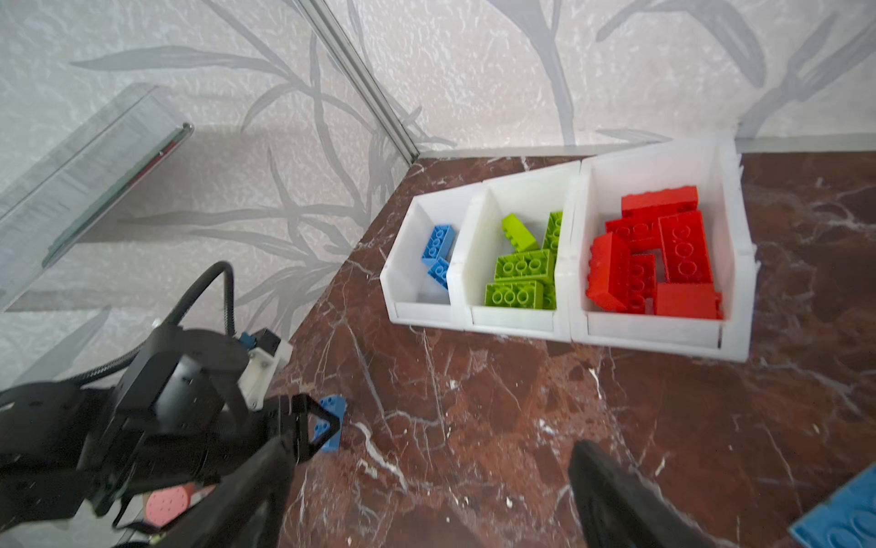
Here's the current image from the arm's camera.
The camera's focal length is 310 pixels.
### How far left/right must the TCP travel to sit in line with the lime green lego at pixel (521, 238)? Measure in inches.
4.9 to the right

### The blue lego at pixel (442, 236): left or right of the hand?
right

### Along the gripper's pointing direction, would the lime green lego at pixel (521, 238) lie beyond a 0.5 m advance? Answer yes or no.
no

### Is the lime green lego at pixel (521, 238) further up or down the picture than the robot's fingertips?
up

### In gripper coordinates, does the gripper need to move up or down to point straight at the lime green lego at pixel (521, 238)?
down

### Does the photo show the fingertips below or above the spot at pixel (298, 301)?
below

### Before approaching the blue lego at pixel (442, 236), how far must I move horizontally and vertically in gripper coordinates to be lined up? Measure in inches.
1.2 to the right and 3.2 down

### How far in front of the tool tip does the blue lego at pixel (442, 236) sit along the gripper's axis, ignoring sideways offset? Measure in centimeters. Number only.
40.1

